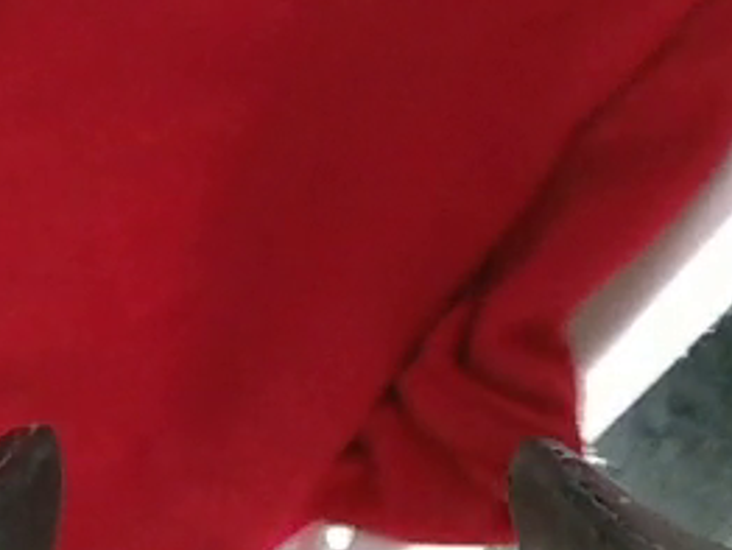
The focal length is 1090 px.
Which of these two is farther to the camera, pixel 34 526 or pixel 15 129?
pixel 15 129

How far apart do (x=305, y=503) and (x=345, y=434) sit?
14 millimetres

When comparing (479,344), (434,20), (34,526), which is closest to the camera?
(34,526)

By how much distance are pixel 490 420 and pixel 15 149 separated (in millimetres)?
100

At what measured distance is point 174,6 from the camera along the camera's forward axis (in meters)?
0.20

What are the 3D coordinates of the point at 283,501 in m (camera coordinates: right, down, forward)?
(-0.014, 0.038, 0.183)

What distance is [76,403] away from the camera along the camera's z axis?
202 millimetres

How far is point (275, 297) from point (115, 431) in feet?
0.13

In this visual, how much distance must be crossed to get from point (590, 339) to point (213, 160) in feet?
0.24

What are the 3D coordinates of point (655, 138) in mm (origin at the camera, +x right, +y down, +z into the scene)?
(46, -22, 178)

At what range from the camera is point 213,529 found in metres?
0.19

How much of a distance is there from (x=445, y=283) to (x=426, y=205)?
1.4 centimetres

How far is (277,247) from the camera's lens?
0.19 m

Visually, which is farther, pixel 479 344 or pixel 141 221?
pixel 141 221

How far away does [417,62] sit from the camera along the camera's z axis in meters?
0.19

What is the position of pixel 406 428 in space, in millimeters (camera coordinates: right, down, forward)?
(6, 25, 178)

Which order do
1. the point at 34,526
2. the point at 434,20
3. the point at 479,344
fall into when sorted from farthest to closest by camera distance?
the point at 434,20, the point at 479,344, the point at 34,526

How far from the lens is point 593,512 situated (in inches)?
4.42

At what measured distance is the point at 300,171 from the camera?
7.64 inches

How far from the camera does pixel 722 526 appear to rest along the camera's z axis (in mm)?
269

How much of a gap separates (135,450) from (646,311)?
0.09 m

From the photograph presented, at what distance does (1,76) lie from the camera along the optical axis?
0.20m
